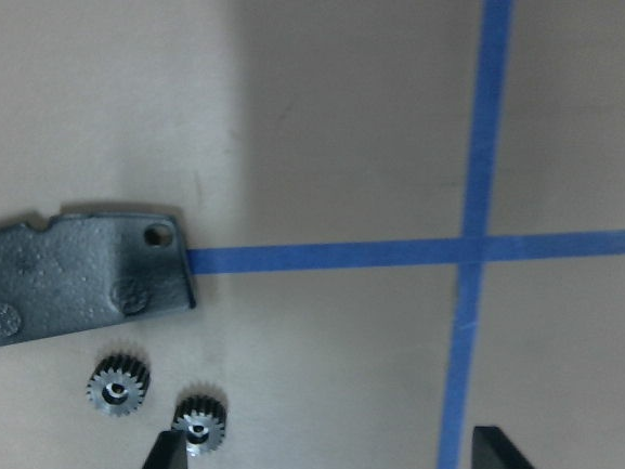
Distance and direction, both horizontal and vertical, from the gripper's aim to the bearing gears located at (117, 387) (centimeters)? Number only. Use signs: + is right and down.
[-7.8, -0.6]
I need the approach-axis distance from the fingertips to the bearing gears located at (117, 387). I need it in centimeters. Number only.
3.2
